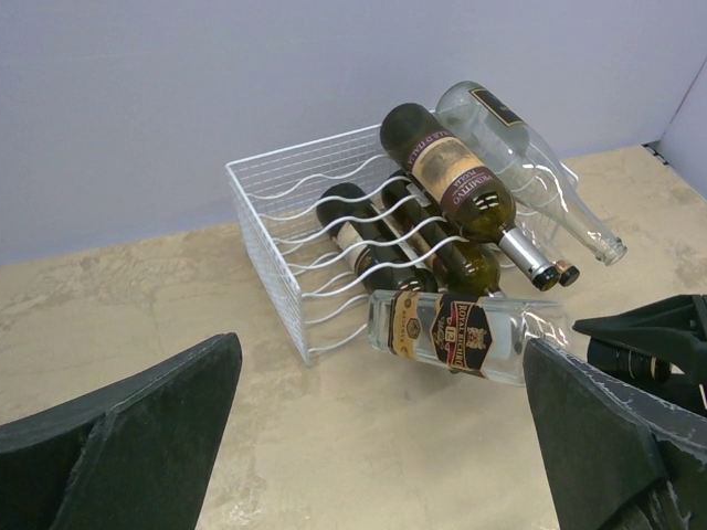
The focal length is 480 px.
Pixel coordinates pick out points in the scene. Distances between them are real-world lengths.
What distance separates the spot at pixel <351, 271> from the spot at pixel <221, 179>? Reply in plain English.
About 21.5 centimetres apart.
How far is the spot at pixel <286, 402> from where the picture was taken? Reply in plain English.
Around 52.4 centimetres.
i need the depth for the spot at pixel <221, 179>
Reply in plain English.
Roughly 66.3 centimetres from the viewpoint.
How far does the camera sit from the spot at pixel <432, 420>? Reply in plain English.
I'd estimate 51.0 centimetres.
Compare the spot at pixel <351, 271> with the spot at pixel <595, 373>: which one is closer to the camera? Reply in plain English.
The nearer one is the spot at pixel <595, 373>.
